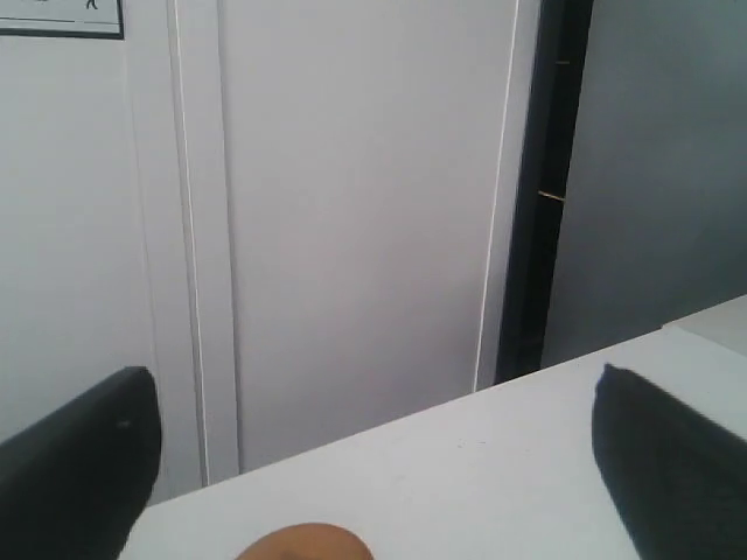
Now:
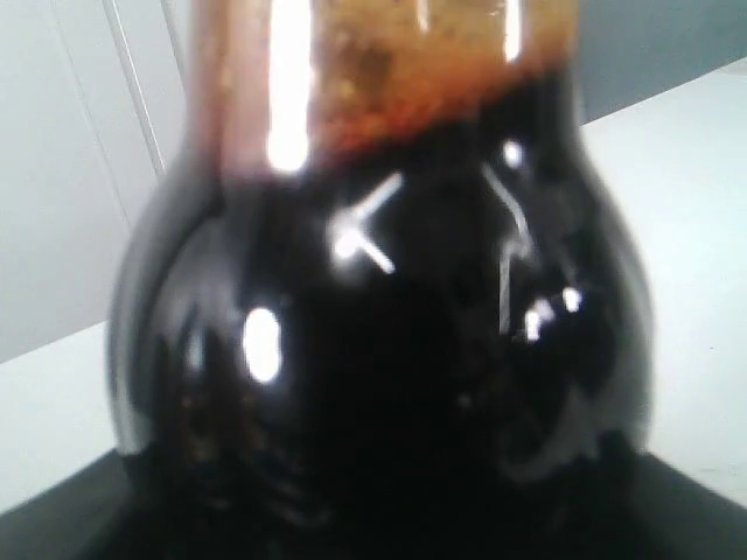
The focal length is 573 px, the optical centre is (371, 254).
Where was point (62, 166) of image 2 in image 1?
[117, 316]
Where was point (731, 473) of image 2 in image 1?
out of view
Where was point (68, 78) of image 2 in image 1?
[140, 250]
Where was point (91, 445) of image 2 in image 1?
out of view
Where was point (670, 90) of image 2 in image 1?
[634, 338]
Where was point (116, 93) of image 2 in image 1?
[175, 264]
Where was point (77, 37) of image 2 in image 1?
[155, 221]
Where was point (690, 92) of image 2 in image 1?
[649, 345]
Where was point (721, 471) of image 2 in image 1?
out of view
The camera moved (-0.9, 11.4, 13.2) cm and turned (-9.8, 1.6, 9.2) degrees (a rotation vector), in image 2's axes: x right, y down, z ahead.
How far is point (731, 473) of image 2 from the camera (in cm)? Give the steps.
Same point in image 1: out of view, so can't triangulate
Depth by eye ≈ 23.1 cm
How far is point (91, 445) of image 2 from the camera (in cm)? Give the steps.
Same point in image 1: out of view, so can't triangulate
Depth by eye ≈ 28.4 cm
